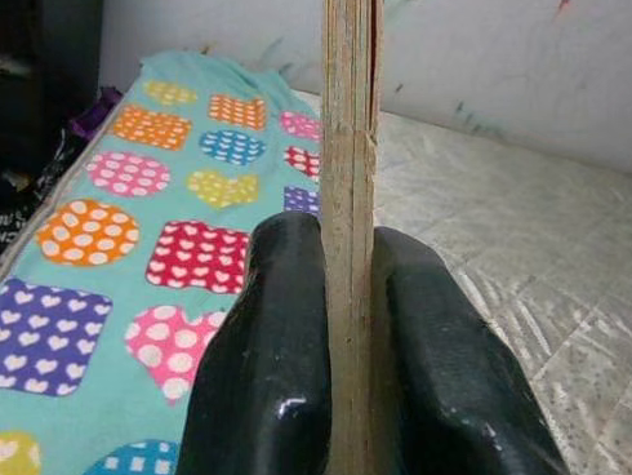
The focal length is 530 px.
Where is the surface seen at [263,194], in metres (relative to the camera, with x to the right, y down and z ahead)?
(-0.089, -0.074, 0.889)

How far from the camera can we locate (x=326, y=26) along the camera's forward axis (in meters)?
0.093

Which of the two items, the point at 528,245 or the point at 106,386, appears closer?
the point at 106,386

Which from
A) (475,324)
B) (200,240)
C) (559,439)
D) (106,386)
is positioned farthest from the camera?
(200,240)

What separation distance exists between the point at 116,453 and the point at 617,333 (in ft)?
2.491

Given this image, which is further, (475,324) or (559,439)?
(559,439)

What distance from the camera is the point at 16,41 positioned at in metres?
0.976

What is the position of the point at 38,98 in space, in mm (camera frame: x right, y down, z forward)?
(-576, -287, 1059)

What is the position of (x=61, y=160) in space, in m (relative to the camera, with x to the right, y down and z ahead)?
(-0.507, -0.153, 1.026)

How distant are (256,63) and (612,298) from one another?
999 mm

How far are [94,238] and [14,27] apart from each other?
55.7 centimetres

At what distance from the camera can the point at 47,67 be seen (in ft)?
3.397

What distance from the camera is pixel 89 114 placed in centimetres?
121.2

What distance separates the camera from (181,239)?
28.84 inches

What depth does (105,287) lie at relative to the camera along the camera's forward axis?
621mm

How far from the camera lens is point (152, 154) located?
0.888 m

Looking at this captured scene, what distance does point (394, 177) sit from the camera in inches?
43.43

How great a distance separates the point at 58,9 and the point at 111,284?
2.266 feet

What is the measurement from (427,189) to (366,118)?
1041mm

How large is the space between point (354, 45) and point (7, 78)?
1155 mm

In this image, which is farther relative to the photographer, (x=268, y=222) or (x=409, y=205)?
(x=409, y=205)

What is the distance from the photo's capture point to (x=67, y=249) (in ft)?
2.139

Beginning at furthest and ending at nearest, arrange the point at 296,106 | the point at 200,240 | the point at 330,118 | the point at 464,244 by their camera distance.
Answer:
the point at 296,106
the point at 464,244
the point at 200,240
the point at 330,118
